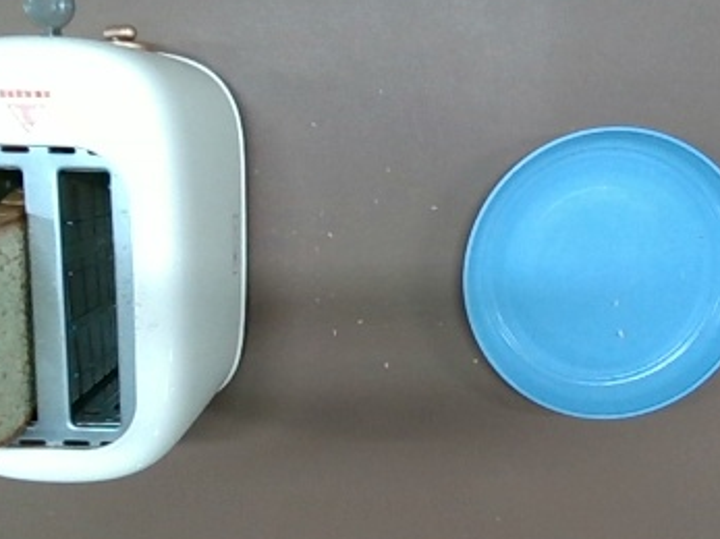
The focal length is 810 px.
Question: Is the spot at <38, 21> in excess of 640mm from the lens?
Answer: No.

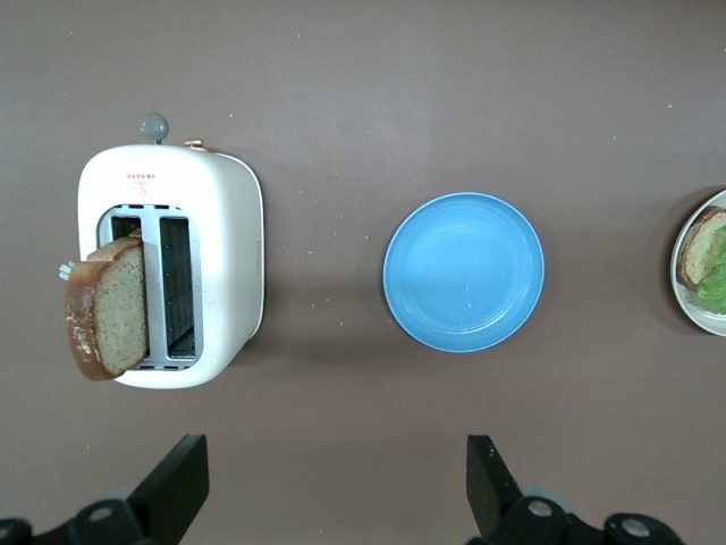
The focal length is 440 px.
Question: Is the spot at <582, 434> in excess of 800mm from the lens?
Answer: No.

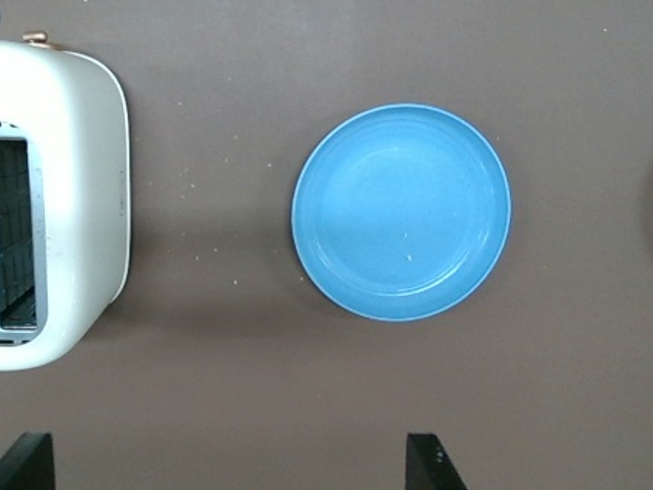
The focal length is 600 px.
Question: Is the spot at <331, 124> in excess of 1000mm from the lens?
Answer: No.

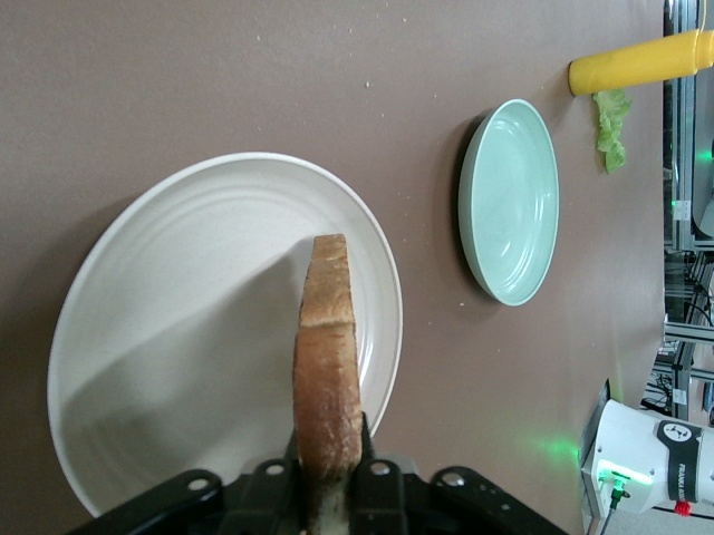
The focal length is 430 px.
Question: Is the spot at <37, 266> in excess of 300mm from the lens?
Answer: No.

